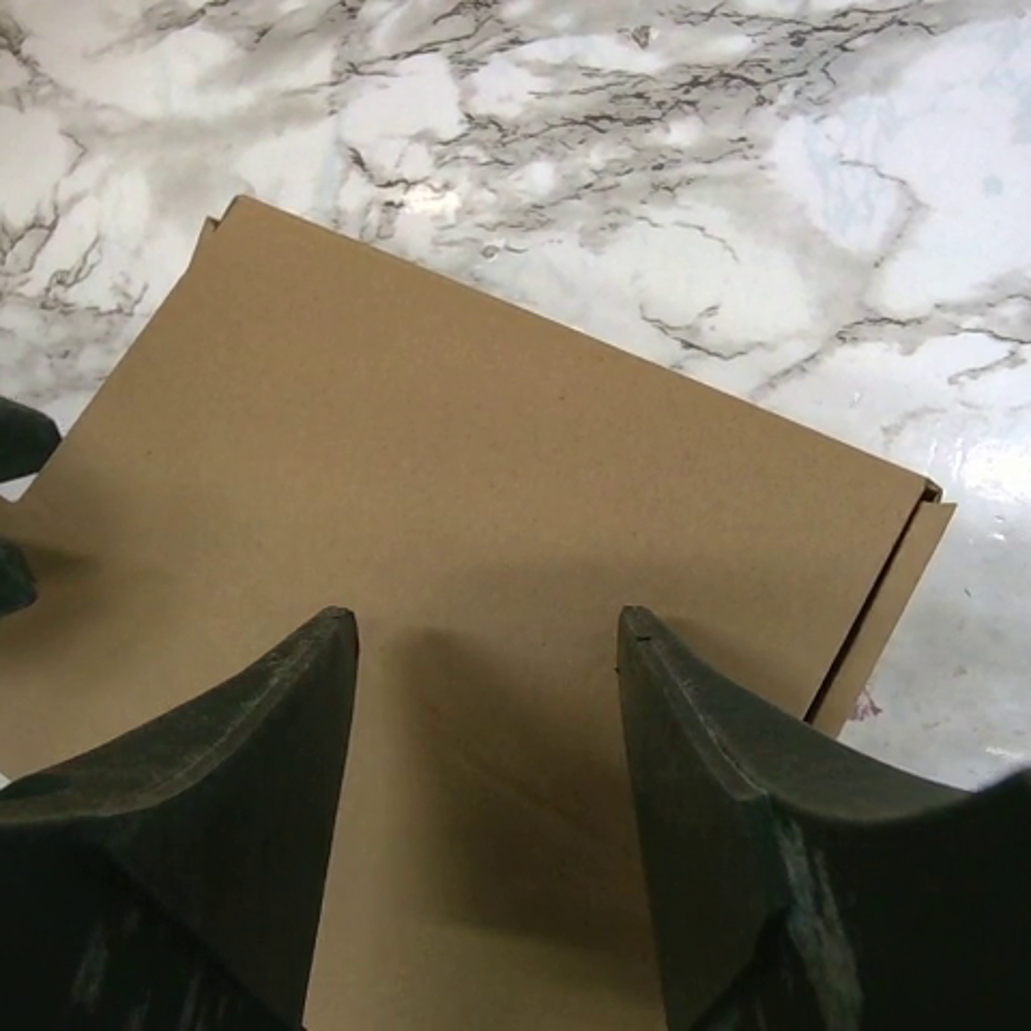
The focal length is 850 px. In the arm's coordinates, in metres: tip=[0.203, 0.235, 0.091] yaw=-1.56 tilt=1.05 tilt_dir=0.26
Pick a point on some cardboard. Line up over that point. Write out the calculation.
Cardboard: at (334, 428)
Going straight down, the gripper lands at: (507, 630)
Offset right in the image ≈ -0.041 m
Offset up in the image ≈ 0.043 m
Image right, in the arm's axes = (cos(yaw), sin(yaw)) = (cos(-1.56), sin(-1.56)) = (0.011, -1.000)
Image up, in the arm's axes = (-sin(yaw), cos(yaw)) = (1.000, 0.011)
Move = offset right × image right + offset up × image up = -0.041 × (0.011, -1.000) + 0.043 × (1.000, 0.011) = (0.043, 0.041) m
Target = tip + move = (0.203, 0.235) + (0.043, 0.041) = (0.246, 0.276) m
Distance to move = √(0.043² + 0.041²) = 0.059 m
Lined up already (within 0.02 m)? 0.059 ≥ 0.02, so no
